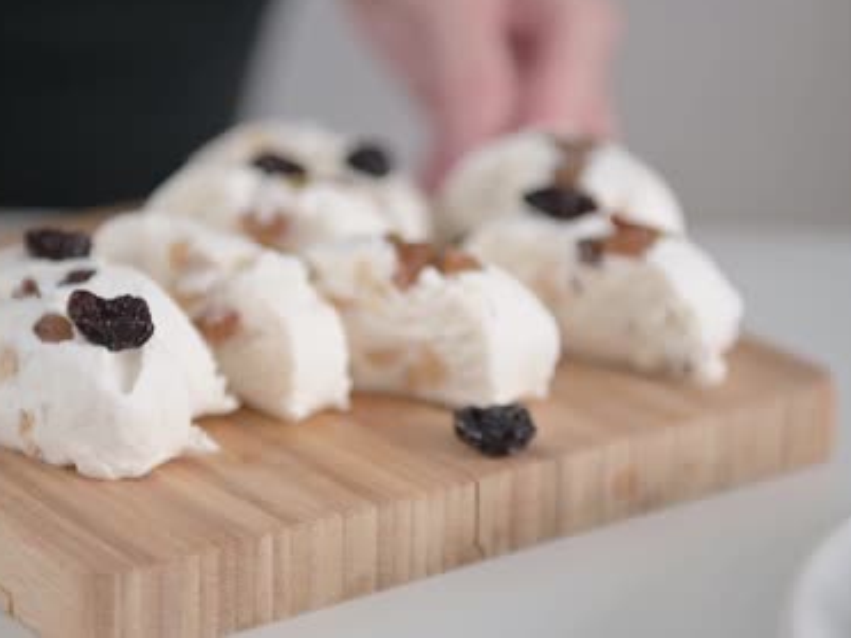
Question: Give me the depth of the raisin @ 111,320. Use cm.
Answer: 57.7

Question: the raisin @ 111,320 how wide
Use cm.
Answer: 1.0

Question: Along whichever side is longest, how long is the raisin @ 111,320? Use cm.
Answer: 1.7

Question: Determine the distance from the raisin @ 111,320 to the powdered white dessert @ 60,361. Use cm.
Answer: 1.3

